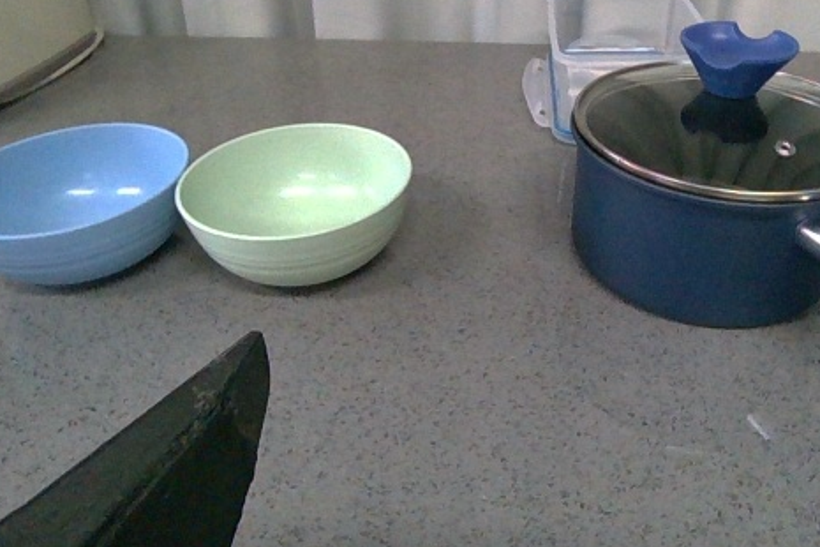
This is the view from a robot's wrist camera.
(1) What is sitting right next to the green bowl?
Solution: A blue bowl
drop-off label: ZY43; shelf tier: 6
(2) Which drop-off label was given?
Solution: ZY43
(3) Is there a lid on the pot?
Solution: Yes, the pot has a glass lid on it.
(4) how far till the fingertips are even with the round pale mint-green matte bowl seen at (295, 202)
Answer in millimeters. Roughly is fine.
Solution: roughly 323 mm
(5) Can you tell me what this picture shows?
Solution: A speckled grey surface holds a blue bowl, a pale green bowl, a dark blue pot with a glass lid and a clear plastic container, with a dark gripper part at the lower left.
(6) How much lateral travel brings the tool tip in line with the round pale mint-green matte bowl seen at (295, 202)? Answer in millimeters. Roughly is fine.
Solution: left by 135 mm
